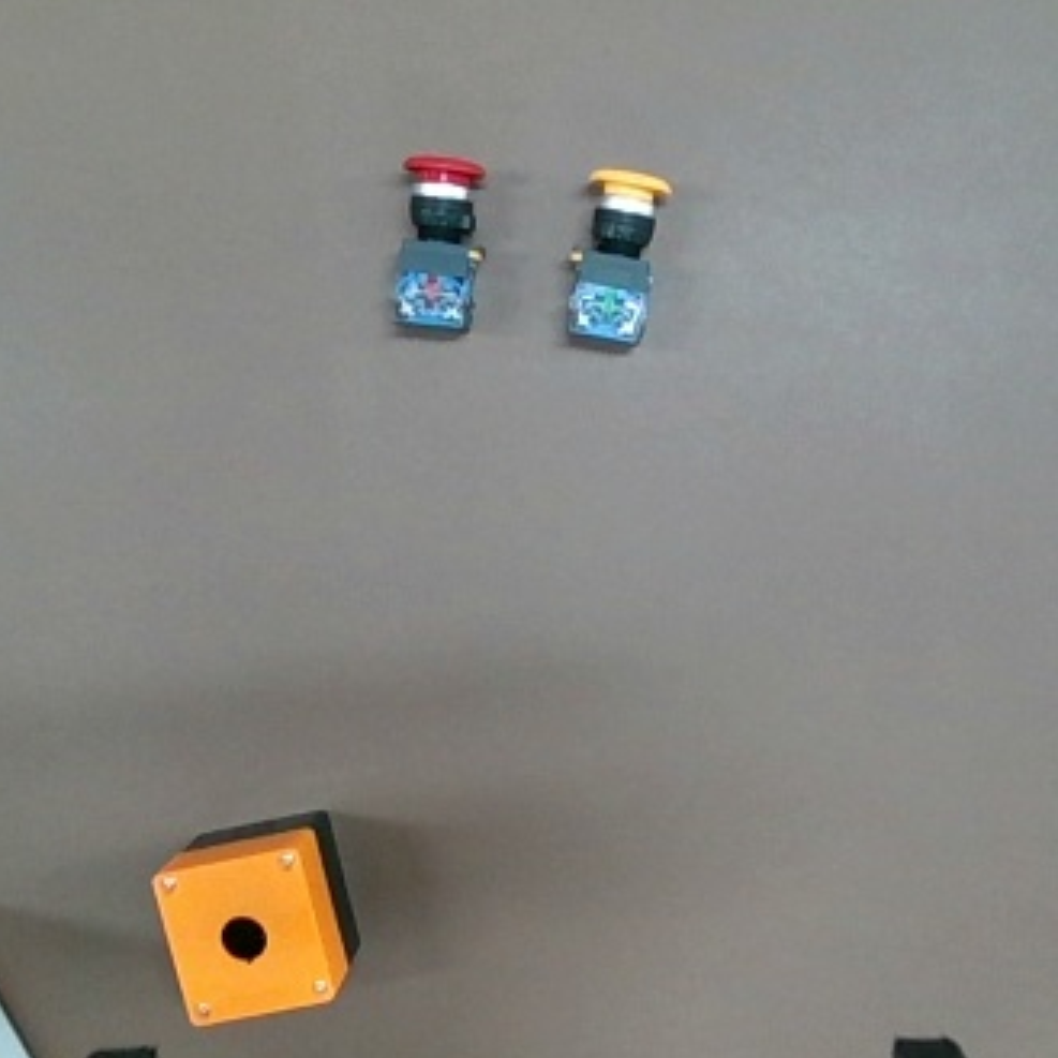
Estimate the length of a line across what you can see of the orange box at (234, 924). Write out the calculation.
Physical size ~ 8.6 cm
Endpoints: (168, 939), (347, 901)
Apparent size = sqrt((347 - 168)**2 + (939 - 901)**2) = 183 px
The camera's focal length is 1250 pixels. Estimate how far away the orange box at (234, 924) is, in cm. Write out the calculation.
Distance from the camera = focal length * physical size / apparent size = 1250 * 8.6 / 183 = 58.7 cm
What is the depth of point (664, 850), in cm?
64.5
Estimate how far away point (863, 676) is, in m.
0.63
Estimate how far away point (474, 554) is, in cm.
62.4
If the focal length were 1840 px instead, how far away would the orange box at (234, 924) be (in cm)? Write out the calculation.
Distance from the camera = focal length * physical size / apparent size = 1840 * 8.6 / 183 = 86.5 cm
